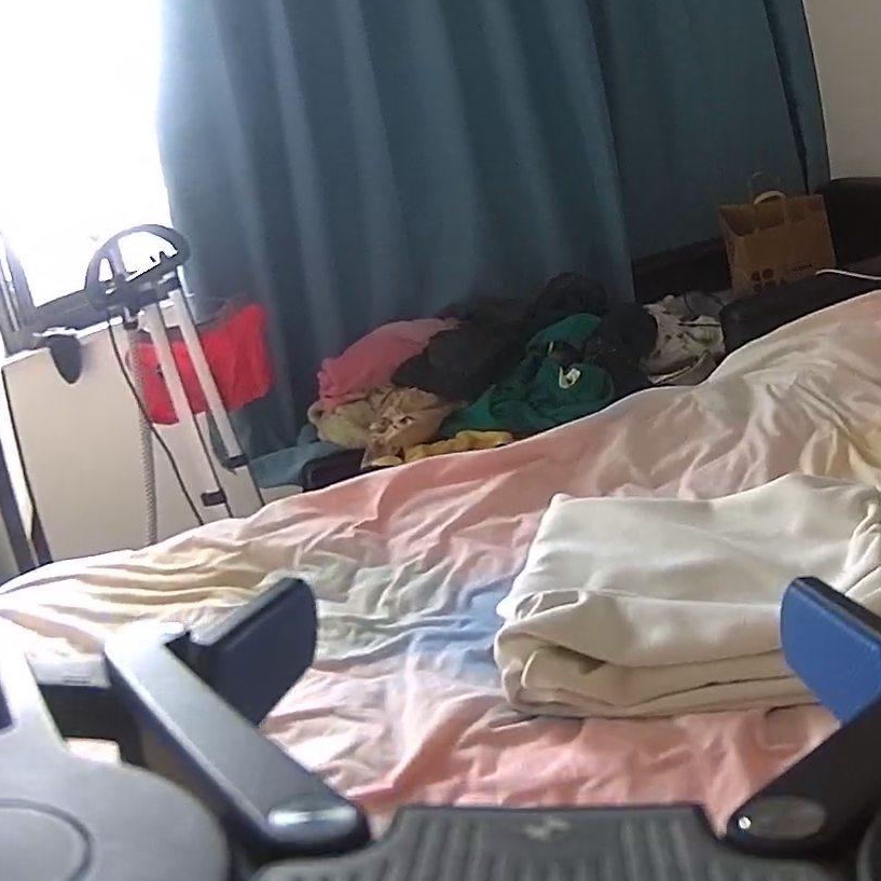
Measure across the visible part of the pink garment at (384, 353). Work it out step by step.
Real span ≈ 35.5 cm
Edge pixels: (318, 394), (442, 319)
Apparent span = √((442 - 318)² + (394 - 319)²) = 145 px
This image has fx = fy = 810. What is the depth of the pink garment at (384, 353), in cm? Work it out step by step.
Distance from the camera = focal length · real span / apparent span = 810 · 35.5 / 145 = 198.3 cm
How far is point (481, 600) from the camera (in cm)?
77.6
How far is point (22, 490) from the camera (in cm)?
139.3
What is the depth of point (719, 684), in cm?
56.9
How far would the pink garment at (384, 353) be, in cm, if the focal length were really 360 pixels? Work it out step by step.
Distance from the camera = focal length · real span / apparent span = 360 · 35.5 / 145 = 88.1 cm
